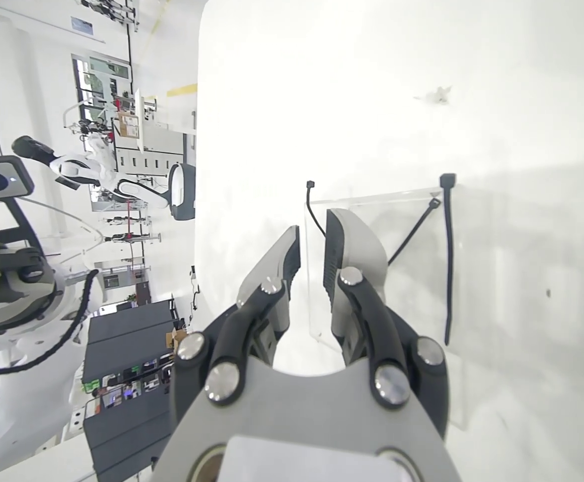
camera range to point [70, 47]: 434.8 cm
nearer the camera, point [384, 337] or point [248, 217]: point [384, 337]
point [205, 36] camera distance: 39.9 cm
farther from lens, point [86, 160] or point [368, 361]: point [86, 160]
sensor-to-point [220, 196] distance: 39.7 cm
